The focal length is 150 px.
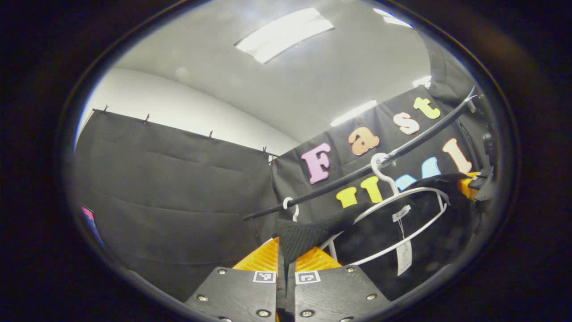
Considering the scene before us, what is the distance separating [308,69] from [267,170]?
181.0cm

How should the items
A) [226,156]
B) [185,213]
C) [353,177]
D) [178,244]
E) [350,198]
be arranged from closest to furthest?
[353,177] < [178,244] < [185,213] < [350,198] < [226,156]

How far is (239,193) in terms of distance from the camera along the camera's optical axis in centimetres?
103.8

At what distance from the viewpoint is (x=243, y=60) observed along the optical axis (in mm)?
1525

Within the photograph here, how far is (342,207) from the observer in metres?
0.918

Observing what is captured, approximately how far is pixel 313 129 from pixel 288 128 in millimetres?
552

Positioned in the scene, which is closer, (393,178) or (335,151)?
(393,178)

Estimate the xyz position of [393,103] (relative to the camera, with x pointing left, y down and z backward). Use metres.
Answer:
(-1.015, -0.625, -0.948)

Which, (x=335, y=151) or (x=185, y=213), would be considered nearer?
(x=185, y=213)

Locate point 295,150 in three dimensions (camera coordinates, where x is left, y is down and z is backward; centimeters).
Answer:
(-9.8, -13.9, -142.5)

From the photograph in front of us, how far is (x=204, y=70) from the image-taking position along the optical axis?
154.7cm

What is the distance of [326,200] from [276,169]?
0.639 meters

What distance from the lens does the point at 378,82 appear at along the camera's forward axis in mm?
1757

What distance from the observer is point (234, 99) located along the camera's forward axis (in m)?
2.240

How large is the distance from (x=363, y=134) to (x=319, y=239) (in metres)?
1.185

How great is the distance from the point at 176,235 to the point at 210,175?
55.3 cm

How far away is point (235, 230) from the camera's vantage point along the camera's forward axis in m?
0.818

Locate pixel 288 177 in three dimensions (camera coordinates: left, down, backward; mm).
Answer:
(-29, 153, -1312)

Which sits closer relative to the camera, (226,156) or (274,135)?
(226,156)

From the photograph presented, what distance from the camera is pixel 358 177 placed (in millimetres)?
263

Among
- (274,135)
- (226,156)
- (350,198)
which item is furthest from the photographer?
(274,135)

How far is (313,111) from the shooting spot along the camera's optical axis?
2.588 m

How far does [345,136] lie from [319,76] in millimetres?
1465
